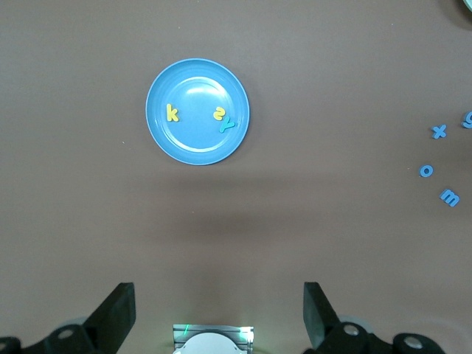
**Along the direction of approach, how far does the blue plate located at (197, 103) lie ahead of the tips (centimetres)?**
40.7 cm

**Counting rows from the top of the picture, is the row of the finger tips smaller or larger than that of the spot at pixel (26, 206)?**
larger

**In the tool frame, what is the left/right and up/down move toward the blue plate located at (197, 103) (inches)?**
2.8 in to the left, then 6.9 in up

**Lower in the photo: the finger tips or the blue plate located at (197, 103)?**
the finger tips

